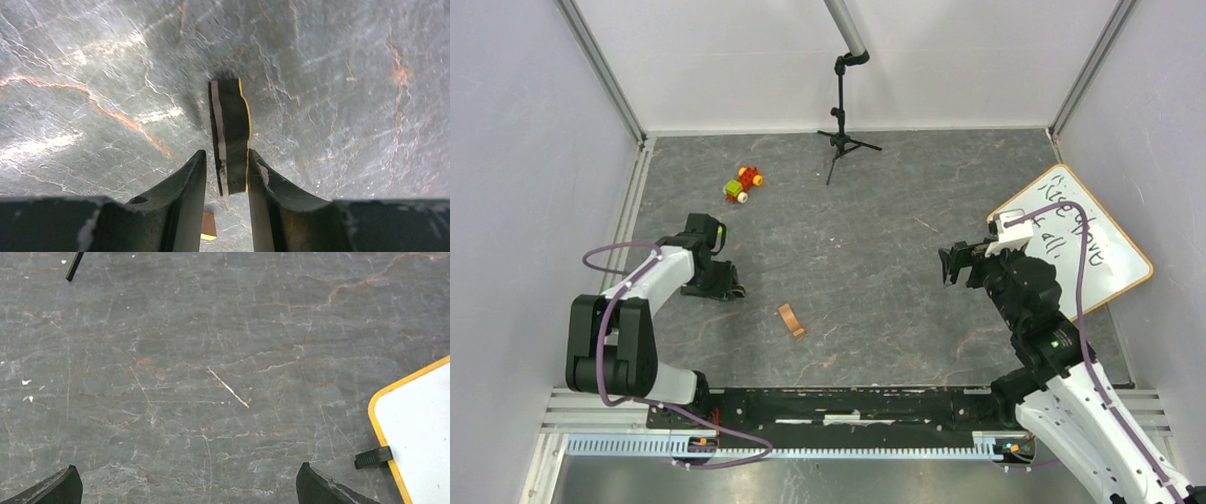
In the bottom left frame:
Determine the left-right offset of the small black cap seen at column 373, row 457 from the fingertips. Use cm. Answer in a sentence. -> The sideways correction needed to align the end effector with the small black cap seen at column 373, row 457 is 16.3 cm to the right.
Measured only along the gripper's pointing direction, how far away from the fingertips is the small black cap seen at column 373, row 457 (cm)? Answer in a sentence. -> For the fingertips to be even with the small black cap seen at column 373, row 457, the arm must advance 11.5 cm.
